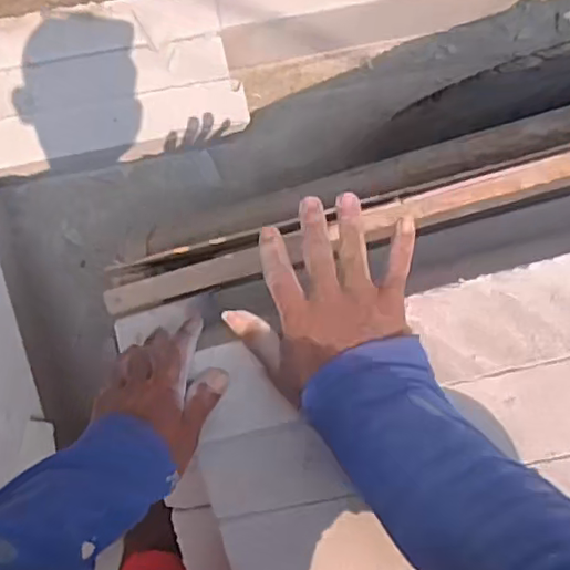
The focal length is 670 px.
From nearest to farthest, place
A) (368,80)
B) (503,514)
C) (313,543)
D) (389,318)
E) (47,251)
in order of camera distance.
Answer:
(503,514) → (389,318) → (313,543) → (47,251) → (368,80)

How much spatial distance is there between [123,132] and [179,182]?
245 millimetres

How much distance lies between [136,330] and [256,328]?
179mm

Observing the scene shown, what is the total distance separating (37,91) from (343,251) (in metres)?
0.699

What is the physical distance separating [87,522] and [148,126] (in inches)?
29.52

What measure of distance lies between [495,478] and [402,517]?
0.204ft

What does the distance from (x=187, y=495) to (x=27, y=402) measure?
0.453 metres

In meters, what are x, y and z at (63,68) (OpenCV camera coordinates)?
(-0.335, -0.327, 0.998)

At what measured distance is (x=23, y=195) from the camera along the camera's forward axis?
1.127 metres

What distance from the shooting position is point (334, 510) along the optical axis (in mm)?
556

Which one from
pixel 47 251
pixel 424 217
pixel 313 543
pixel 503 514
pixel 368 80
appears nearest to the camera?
pixel 503 514

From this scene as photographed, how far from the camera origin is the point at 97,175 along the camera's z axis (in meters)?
1.189

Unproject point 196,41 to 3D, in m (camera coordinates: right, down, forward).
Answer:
(-0.140, -0.381, 1.048)

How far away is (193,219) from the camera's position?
1300mm

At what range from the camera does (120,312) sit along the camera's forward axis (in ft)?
2.222

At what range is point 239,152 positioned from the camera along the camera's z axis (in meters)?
1.280

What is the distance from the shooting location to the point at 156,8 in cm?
101.2

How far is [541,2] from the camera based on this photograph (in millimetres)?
1350

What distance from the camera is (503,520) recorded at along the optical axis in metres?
0.387

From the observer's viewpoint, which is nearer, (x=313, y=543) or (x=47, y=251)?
(x=313, y=543)

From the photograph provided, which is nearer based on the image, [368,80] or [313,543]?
[313,543]

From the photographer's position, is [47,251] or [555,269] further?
[47,251]

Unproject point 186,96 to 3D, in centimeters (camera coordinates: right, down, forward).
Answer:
(-15.5, -29.2, 104.0)
